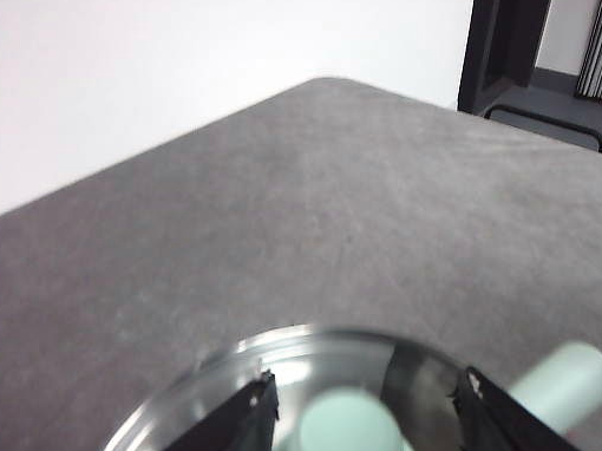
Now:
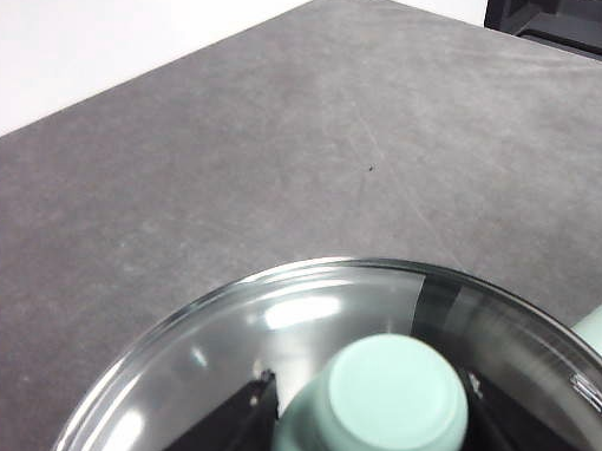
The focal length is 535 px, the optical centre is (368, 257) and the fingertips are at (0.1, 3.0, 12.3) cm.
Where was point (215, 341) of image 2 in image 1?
[211, 400]
